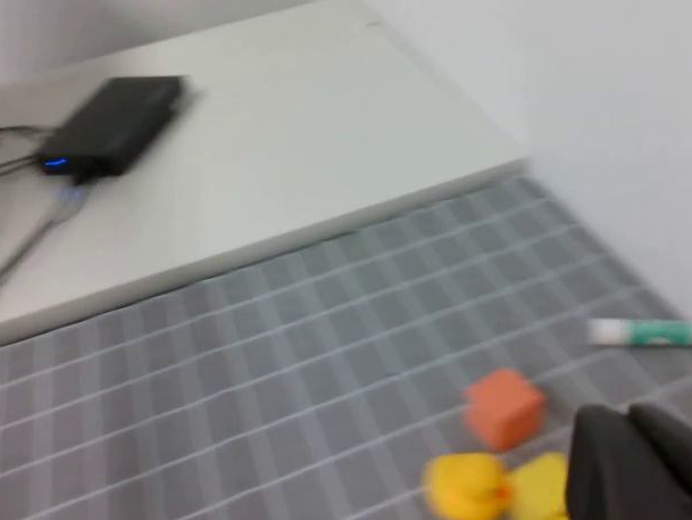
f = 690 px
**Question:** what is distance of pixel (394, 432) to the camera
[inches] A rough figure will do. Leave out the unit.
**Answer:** 20

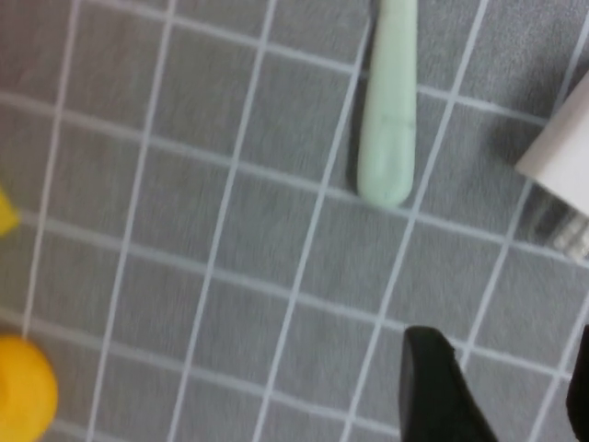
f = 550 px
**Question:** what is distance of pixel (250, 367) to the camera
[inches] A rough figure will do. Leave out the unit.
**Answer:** 11

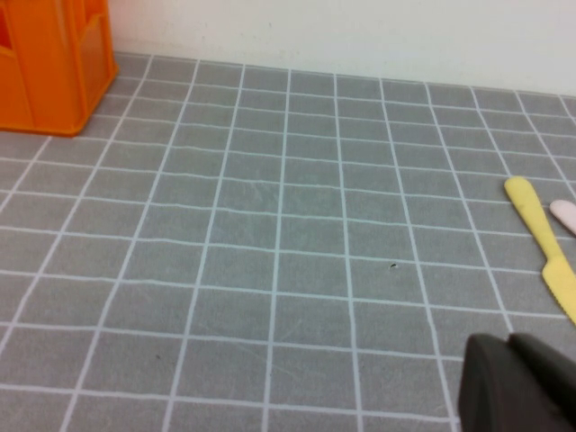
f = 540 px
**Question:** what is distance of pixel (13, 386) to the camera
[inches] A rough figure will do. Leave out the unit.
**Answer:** 11

